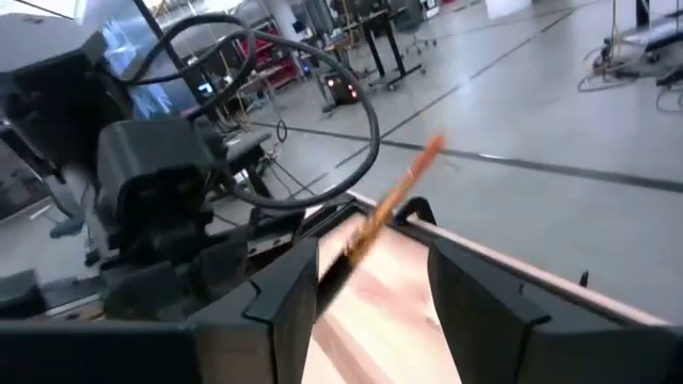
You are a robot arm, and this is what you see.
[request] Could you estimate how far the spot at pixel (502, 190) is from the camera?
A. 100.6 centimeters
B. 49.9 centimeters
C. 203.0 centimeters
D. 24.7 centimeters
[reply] C
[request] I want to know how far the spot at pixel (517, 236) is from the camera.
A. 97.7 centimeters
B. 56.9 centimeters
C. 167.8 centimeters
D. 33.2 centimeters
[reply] C
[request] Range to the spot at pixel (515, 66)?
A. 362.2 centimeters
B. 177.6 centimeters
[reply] A
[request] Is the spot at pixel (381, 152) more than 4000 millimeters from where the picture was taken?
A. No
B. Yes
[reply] A
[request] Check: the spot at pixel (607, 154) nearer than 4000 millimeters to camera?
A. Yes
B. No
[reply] A
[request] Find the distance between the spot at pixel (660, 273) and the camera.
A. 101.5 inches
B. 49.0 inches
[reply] B
